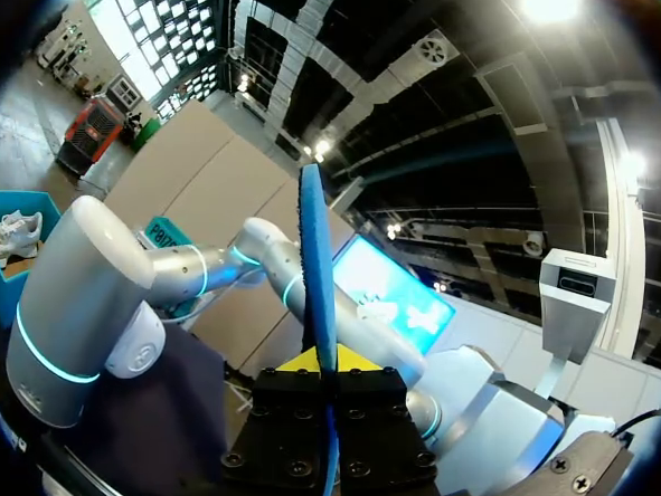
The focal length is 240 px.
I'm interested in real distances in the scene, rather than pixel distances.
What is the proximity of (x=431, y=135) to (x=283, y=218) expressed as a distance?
475.3 cm

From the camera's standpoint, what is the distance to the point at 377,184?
7.513 m

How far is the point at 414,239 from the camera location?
8.134 meters

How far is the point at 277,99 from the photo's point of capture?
6.931 m

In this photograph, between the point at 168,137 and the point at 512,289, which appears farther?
the point at 512,289

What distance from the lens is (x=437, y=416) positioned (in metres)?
0.361

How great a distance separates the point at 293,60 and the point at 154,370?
7316 mm

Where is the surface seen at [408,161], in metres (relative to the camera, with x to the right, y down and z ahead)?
(2.167, -2.423, 6.028)

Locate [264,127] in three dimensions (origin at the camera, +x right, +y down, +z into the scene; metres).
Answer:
(-2.704, -4.947, 8.566)

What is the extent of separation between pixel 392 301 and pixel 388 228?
7142 millimetres

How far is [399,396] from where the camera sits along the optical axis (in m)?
0.074

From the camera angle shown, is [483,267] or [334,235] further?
[483,267]

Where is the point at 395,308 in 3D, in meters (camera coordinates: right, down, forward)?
(0.505, 0.473, 1.754)

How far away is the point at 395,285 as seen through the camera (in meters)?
1.797

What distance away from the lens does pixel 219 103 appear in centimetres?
788.1

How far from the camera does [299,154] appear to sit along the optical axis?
867.9cm

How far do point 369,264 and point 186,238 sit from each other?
4.851ft

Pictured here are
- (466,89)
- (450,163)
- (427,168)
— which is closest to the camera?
(466,89)

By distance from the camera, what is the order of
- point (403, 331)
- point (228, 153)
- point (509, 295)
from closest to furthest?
1. point (403, 331)
2. point (228, 153)
3. point (509, 295)

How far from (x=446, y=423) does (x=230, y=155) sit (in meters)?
2.415

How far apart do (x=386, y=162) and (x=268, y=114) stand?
4.955 meters

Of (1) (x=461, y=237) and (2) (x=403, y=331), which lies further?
(1) (x=461, y=237)

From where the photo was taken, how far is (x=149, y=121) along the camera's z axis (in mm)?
3399
